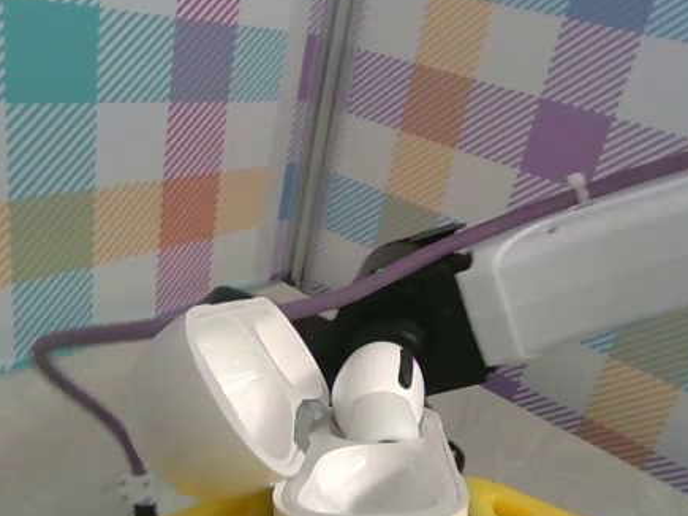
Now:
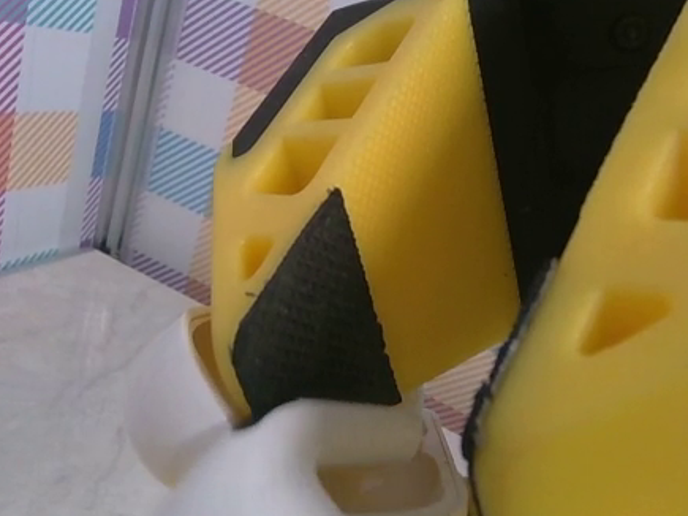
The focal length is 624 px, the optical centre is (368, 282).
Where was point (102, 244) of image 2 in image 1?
[287, 277]
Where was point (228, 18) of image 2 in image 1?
[390, 73]
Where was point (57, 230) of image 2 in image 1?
[252, 266]
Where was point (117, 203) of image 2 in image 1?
[300, 241]
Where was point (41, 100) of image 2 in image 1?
[240, 160]
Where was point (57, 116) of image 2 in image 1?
[252, 172]
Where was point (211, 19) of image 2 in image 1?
[375, 77]
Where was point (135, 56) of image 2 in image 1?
[312, 114]
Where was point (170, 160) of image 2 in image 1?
[343, 201]
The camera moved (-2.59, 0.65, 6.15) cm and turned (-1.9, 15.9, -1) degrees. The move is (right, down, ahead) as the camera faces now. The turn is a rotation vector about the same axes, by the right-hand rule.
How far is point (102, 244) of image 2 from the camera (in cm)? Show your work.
Match in image 1: (287, 277)
Lens distortion: small
With the camera's turn undone = (287, 277) rotated by (1.9, -15.9, 1) degrees = (99, 252)
Shift in y = 252 − 244 = 8 px, too small to triangulate
Estimated depth ≈ 83.6 cm
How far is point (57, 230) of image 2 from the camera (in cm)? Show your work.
Match in image 1: (252, 266)
Lens distortion: small
With the camera's turn undone = (252, 266) rotated by (1.9, -15.9, 1) degrees = (58, 239)
Shift in y = 239 − 230 = 9 px, too small to triangulate
Estimated depth ≈ 76.4 cm
